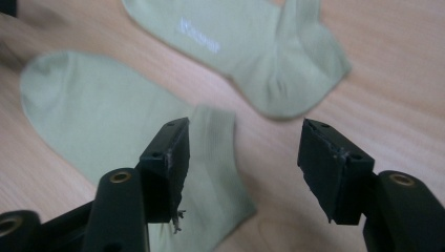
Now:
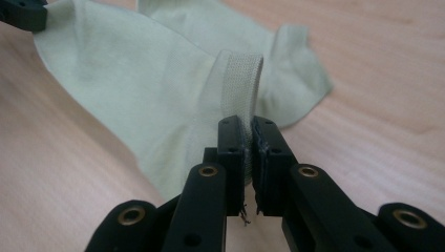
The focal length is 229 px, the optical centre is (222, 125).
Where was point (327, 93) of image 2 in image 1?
[344, 77]
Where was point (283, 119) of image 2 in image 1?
[293, 108]
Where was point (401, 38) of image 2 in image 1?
[433, 7]
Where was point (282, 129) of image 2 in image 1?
[291, 120]
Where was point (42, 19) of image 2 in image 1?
moved
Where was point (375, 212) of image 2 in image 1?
hidden
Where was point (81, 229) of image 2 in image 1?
hidden
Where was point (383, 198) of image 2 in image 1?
hidden
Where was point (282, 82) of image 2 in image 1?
[291, 64]
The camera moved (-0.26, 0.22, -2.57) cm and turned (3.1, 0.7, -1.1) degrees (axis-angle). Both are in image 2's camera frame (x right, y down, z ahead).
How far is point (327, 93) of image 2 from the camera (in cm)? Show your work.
Match in image 1: (344, 77)
Lens distortion: small
Corrected for the turn = (344, 77) rotated by (-3.1, -0.7, 1.1) degrees = (340, 92)
Parallax in x = 340 - 327 = 13 px
Pixels from centre = 340 - 222 = 118 px
Depth = (focal length * move right - pixels from centre * move ahead) / parallax = (229 * (-0.26) - 118 * (-2.57)) / 13 = (-59.54 - (-303.26)) / 13 = 243.72 / 13 = 18.7 cm
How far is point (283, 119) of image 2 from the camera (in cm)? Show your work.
Match in image 1: (293, 108)
Lens distortion: small
Corrected for the turn = (293, 108) rotated by (-3.1, -0.7, 1.1) degrees = (290, 122)
Parallax in x = 290 - 283 = 7 px, too small to triangulate
Depth by eye ≈ 17.7 cm
